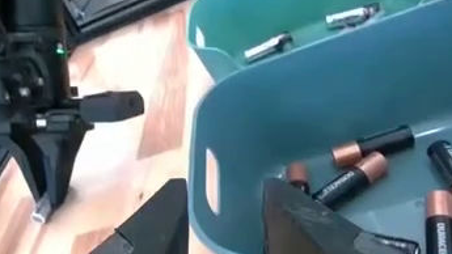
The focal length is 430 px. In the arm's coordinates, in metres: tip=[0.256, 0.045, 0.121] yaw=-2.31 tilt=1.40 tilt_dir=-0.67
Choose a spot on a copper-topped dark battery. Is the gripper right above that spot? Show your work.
Copper-topped dark battery: pixel (389, 142)
Where the gripper would land: below the image
Gap right in the image ≈ 0.079 m
Gap up in the image ≈ 0.134 m
Image right, in the arm's axes = (cos(yaw), sin(yaw)) = (cos(-2.31), sin(-2.31)) = (-0.674, -0.739)
Image up, in the arm's axes = (-sin(yaw), cos(yaw)) = (0.739, -0.674)
Move = gap right · image right + gap up · image up = 0.079 · (-0.674, -0.739) + 0.134 · (0.739, -0.674) = (0.046, -0.149) m
Target = tip + move = (0.256, 0.045) + (0.046, -0.149) = (0.302, -0.104) m
Length of the move = √(0.046² + (-0.149)²) = 0.156 m
Lined up (within 0.02 m)? 0.156 ≥ 0.02, so no
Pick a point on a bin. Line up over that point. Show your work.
Bin: pixel (435, 70)
Where the gripper would land: below the image
Gap right in the image ≈ 0.117 m
Gap up in the image ≈ 0.148 m
Image right, in the arm's axes = (cos(yaw), sin(yaw)) = (cos(-2.31), sin(-2.31)) = (-0.674, -0.739)
Image up, in the arm's axes = (-sin(yaw), cos(yaw)) = (0.739, -0.674)
Move = gap right · image right + gap up · image up = 0.117 · (-0.674, -0.739) + 0.148 · (0.739, -0.674) = (0.031, -0.186) m
Target = tip + move = (0.256, 0.045) + (0.031, -0.186) = (0.287, -0.141) m
Length of the move = √(0.031² + (-0.186)²) = 0.189 m
Lined up before moving (within 0.02 m)? 0.189 ≥ 0.02, so no
